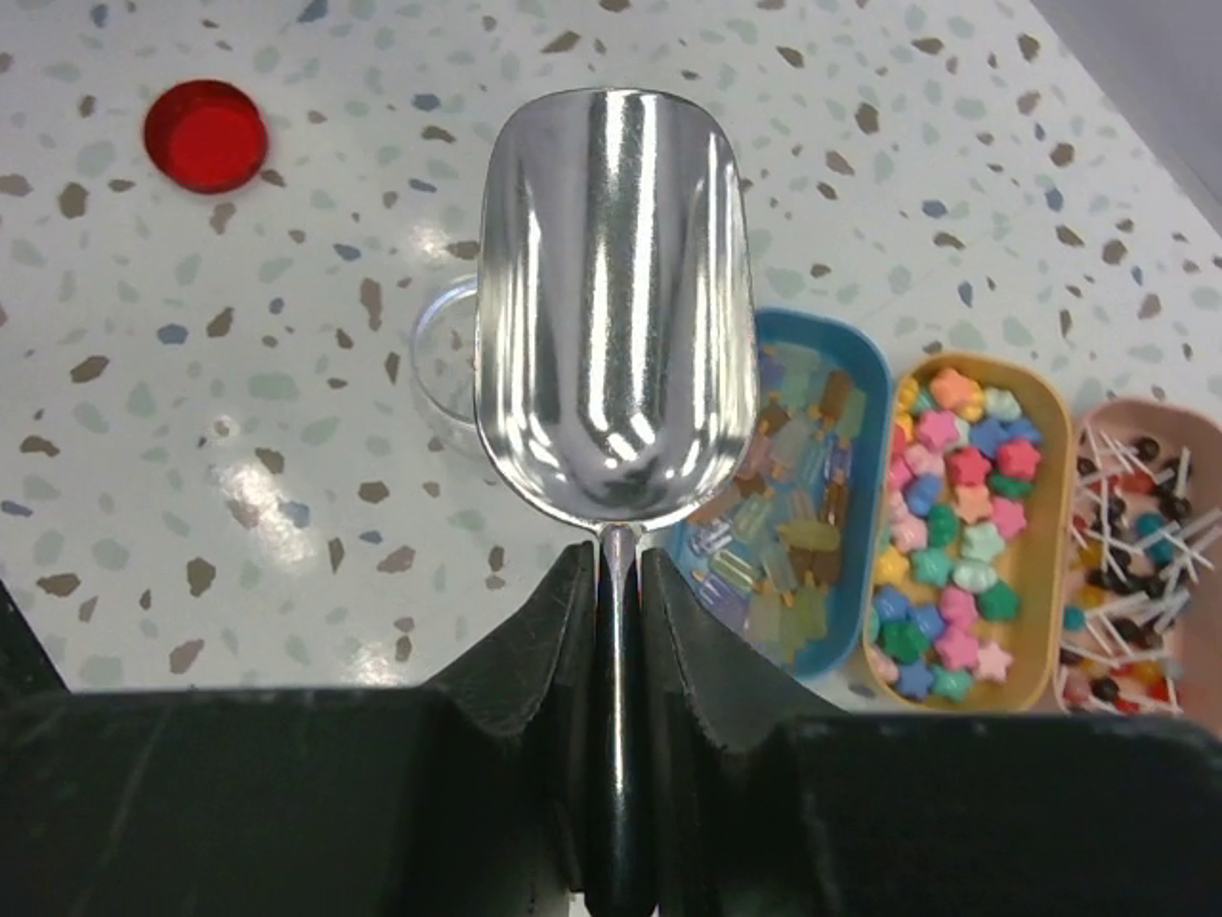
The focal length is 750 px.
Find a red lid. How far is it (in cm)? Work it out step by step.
Location: (205, 134)
Edge pixels: (144, 136), (266, 136)
Apparent size = 266 - 144 = 122 px
True size ≈ 6.5 cm
Depth = focal length · true size / apparent size = 750 · 6.5 / 122 = 40.0 cm
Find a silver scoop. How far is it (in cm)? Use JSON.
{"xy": [617, 400], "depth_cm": 15.8}
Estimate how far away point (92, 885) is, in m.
0.029
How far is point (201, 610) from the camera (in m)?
0.386
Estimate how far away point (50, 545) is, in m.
0.384
